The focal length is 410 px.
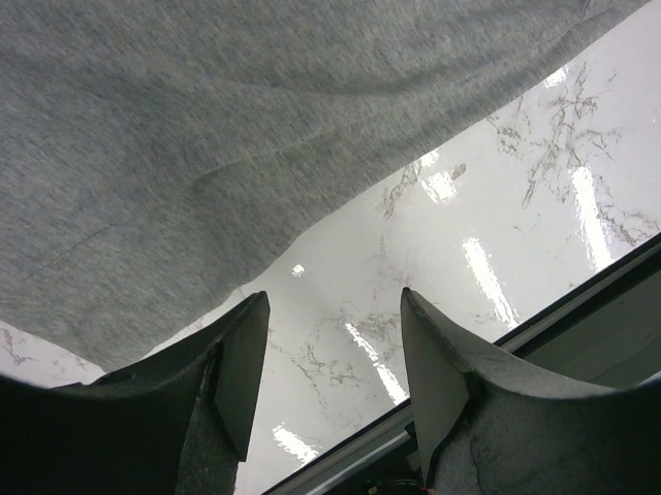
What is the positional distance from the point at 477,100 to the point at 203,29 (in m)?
0.139

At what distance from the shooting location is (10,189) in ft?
0.591

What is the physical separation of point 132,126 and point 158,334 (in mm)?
113

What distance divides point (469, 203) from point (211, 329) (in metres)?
0.187

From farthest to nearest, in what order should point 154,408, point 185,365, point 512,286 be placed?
point 512,286 → point 185,365 → point 154,408

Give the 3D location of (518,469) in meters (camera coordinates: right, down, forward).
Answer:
(0.027, 0.032, 0.058)

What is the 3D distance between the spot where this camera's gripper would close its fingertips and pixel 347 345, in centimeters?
12.7

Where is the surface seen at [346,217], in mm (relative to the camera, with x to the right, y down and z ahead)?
(6, -18, 228)

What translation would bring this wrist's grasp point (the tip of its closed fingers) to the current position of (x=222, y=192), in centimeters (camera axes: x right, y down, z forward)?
(-5.5, -4.7, 5.3)

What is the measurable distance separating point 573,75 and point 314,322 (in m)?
0.207

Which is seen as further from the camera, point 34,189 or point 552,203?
point 552,203

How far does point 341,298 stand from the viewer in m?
0.250

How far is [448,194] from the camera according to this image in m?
0.238

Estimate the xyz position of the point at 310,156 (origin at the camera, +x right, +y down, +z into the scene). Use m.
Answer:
(-0.013, -0.047, 0.204)

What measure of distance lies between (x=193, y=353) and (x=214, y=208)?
12.8cm

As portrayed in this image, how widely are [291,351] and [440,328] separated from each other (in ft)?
0.559

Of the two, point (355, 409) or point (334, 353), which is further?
point (355, 409)

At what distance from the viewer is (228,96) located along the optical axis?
183 millimetres

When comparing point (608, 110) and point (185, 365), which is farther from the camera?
point (608, 110)

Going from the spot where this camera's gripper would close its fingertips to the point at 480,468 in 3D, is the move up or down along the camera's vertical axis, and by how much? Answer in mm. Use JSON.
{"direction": "down", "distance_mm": 19}

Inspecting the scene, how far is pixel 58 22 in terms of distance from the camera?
6.30 inches

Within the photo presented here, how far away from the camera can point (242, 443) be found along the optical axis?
0.354ft

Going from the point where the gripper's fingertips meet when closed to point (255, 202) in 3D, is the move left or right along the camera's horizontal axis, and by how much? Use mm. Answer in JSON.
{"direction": "left", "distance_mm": 40}

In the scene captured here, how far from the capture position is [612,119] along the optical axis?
0.795ft

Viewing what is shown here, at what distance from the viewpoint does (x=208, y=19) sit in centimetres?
17.2

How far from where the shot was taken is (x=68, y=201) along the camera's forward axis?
0.618 ft

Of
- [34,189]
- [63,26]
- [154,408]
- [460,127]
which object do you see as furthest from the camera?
[460,127]
